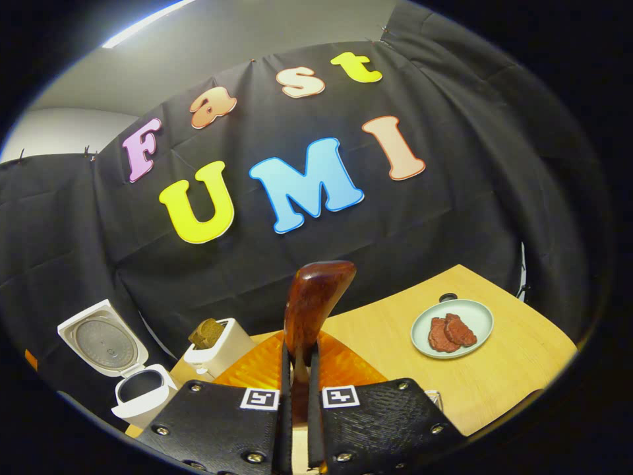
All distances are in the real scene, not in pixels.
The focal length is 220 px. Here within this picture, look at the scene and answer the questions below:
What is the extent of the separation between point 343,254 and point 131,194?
3.728 ft

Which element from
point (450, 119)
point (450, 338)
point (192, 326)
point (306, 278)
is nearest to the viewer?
point (306, 278)

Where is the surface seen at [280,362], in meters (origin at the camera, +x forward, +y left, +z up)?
(0.090, 0.017, -0.073)

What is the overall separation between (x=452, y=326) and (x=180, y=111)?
1.47m

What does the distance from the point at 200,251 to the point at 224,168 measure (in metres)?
0.42

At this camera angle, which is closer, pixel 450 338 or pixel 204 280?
pixel 450 338

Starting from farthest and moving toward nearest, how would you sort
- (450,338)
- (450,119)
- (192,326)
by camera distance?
1. (192,326)
2. (450,119)
3. (450,338)

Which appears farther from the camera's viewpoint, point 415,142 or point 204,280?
point 204,280

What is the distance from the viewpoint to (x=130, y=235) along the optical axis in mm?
809

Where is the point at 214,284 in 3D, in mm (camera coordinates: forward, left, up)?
(862, 458, -240)

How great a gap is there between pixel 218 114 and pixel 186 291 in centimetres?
98.5

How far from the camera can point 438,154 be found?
727mm

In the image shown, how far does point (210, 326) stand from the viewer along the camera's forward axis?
51.4 cm

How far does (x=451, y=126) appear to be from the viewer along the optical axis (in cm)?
69.3

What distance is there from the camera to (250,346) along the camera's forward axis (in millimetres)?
574

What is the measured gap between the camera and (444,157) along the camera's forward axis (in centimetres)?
72.5

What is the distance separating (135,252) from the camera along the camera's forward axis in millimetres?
819

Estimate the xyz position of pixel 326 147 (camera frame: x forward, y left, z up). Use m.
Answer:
(0.769, -0.046, 0.401)

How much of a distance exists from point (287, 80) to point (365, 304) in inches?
47.23

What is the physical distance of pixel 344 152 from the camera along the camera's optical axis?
768 mm

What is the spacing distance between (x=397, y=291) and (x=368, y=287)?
132mm

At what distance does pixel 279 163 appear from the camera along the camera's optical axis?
2.565 ft
